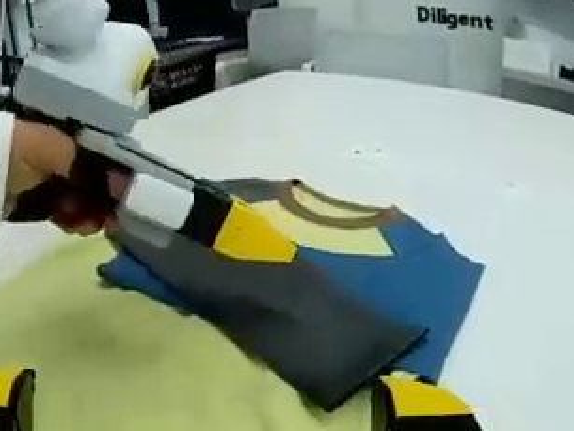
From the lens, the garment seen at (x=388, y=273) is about 32.3 cm away.
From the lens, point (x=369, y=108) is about 79.9 cm away.
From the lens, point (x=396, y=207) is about 41.8 cm away.
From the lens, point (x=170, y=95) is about 226.2 cm away.
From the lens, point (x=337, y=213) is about 41.3 cm away.
